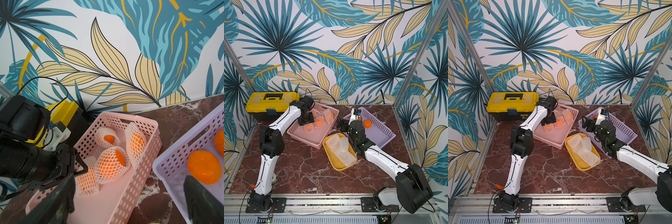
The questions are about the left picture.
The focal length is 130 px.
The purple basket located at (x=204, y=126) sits 0.250m from the gripper's fingertips.
